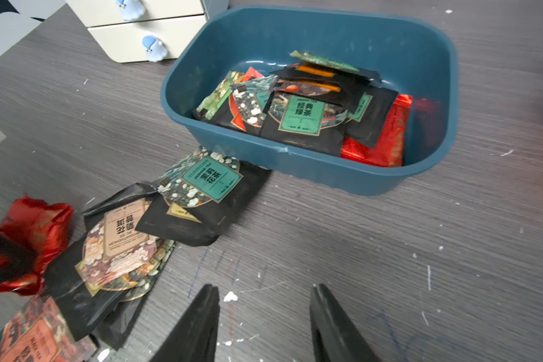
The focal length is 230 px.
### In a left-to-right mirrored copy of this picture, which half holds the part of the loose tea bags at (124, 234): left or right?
Right.

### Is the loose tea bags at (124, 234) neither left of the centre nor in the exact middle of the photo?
No.

